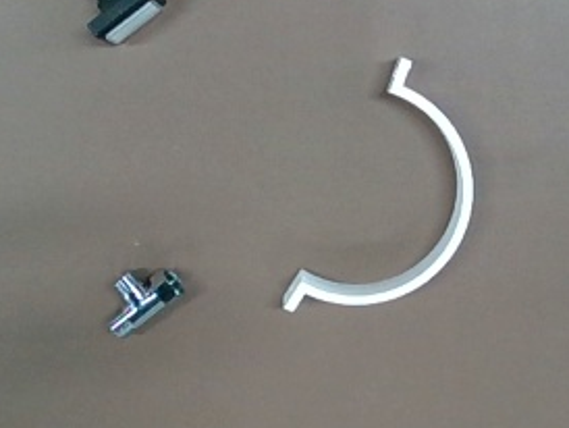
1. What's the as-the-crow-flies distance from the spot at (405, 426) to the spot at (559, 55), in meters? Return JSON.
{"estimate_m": 0.293}
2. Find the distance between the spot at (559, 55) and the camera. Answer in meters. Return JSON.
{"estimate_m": 0.553}
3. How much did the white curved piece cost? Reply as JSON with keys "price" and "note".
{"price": null, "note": "The price can't be told from the photo."}
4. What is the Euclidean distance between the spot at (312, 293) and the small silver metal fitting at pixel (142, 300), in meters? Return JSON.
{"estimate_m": 0.120}
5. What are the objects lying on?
A plain brown surface
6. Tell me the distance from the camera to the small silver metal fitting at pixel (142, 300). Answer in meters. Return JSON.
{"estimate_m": 0.575}
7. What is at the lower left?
A shiny T-shaped metal fitting
